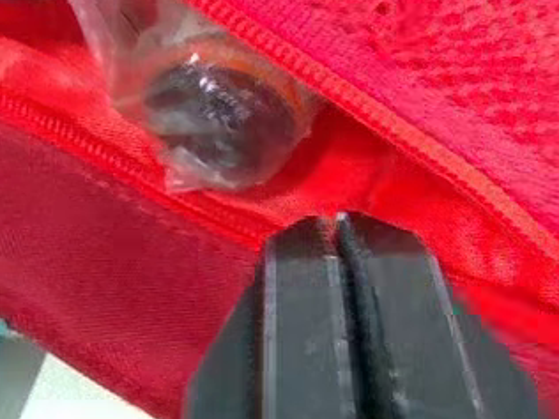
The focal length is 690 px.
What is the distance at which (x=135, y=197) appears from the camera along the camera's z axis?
11.9 cm

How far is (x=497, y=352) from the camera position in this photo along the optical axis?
6.7 centimetres

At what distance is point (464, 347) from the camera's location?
0.07 meters

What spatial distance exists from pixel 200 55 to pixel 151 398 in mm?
55

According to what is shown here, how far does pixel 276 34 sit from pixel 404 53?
0.090 feet

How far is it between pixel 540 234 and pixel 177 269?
5.7cm

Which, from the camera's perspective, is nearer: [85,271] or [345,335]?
[345,335]

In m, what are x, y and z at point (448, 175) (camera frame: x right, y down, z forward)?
(0.024, -0.005, 0.097)

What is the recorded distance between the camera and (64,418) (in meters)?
0.11

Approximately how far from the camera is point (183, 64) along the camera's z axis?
0.10m

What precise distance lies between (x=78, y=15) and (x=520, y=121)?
74 mm

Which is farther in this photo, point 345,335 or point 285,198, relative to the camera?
point 285,198

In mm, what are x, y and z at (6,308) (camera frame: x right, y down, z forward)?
(-47, 17, 117)

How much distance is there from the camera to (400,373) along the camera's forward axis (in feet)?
0.20

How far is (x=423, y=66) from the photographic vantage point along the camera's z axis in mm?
113

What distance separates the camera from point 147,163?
0.389ft

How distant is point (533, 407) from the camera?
6.3 centimetres

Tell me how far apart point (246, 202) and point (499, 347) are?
0.06 meters

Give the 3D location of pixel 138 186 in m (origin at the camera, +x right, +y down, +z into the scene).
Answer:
(-0.024, -0.004, 0.119)

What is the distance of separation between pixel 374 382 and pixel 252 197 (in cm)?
5.6

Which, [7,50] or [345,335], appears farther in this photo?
[7,50]
